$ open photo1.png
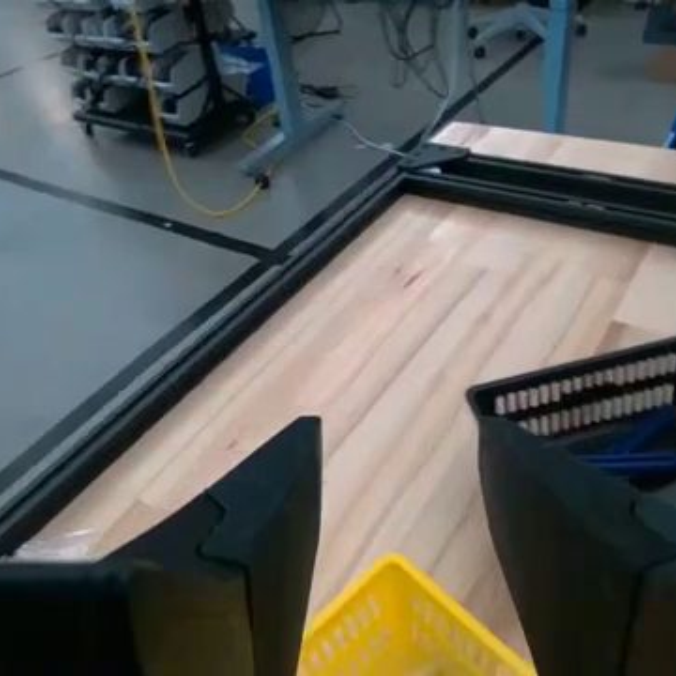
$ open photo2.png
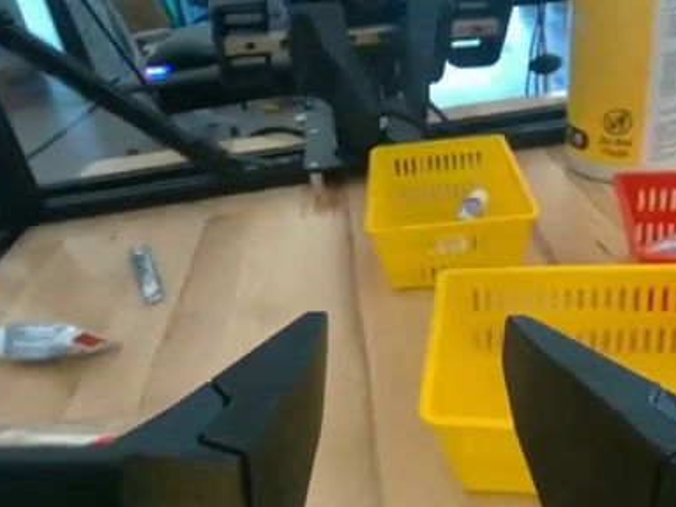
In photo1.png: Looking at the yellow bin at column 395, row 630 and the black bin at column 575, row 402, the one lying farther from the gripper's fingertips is the black bin.
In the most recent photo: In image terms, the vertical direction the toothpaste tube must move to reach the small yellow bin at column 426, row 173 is up.
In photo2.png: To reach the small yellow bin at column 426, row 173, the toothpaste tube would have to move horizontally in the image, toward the right.
